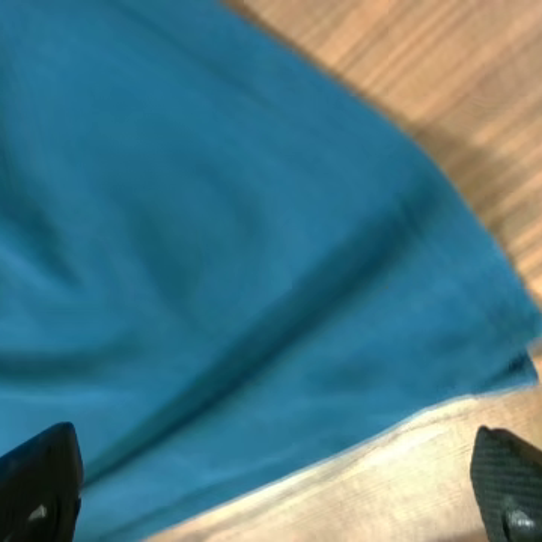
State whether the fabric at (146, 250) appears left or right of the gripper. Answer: Left.
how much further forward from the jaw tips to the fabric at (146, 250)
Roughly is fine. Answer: 12 cm.
